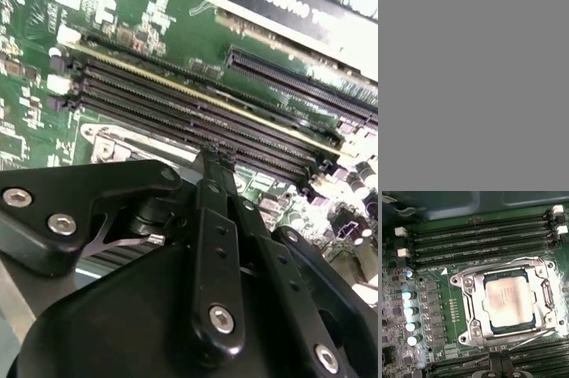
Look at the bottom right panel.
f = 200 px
[request] The point at (389, 310) or the point at (441, 192), which one's closer?
[reply] point at (441, 192)
[request] Find the depth of the point at (544, 289). Give it in cm. Round it.
[reply] 19
[request] What distance is the cpu cover seen at (547, 296) from the camera at? Give it in cm. Round it.
[reply] 19
[request] At what distance from the camera does the point at (414, 334) appear? Give it in cm. Round it.
[reply] 19
